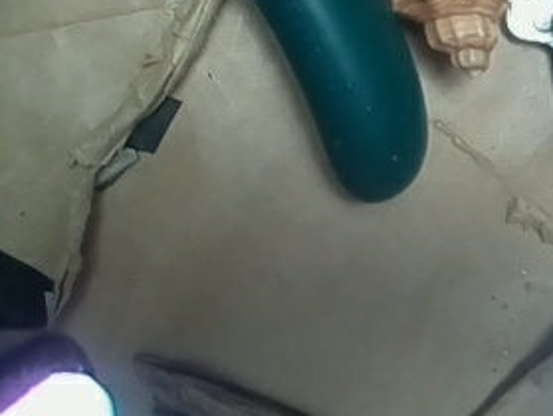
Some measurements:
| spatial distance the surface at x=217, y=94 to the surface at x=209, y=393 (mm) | 67 |
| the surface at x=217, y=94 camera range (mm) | 141 |
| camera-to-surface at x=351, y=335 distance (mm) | 151 |
